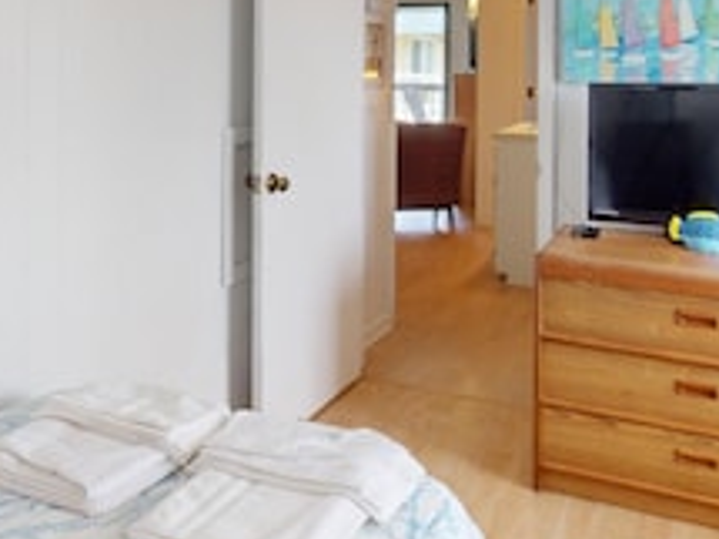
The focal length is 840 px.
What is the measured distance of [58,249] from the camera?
2.05 m

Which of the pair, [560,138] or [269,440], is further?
[560,138]

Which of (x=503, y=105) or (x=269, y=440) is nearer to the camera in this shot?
(x=269, y=440)

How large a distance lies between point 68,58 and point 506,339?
2.69 meters

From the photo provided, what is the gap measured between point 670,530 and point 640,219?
3.16 feet

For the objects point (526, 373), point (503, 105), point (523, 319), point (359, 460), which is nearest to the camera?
point (359, 460)

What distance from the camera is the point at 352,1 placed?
3.12 m

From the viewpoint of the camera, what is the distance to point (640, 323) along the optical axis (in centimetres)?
246

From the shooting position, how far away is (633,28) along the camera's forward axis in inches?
110

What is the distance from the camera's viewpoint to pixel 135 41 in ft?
7.30

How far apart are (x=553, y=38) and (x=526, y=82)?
3525 millimetres

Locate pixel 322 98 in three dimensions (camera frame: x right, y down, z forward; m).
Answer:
(-0.13, -0.63, 2.98)

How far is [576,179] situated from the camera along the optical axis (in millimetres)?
3010

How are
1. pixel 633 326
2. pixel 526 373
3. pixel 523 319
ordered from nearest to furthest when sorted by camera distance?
pixel 633 326 → pixel 526 373 → pixel 523 319

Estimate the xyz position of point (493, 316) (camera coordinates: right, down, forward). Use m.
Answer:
(0.71, 0.22, 4.52)

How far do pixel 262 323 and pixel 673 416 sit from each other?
126 cm

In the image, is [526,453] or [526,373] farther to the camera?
[526,373]

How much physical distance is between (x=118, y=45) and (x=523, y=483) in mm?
1770

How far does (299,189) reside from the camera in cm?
288

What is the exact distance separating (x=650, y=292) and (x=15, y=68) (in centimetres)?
178

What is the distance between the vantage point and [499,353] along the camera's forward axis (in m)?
3.93

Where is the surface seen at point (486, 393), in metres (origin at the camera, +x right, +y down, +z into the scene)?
(0.51, 0.47, 3.45)

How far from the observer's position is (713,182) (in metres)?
2.70
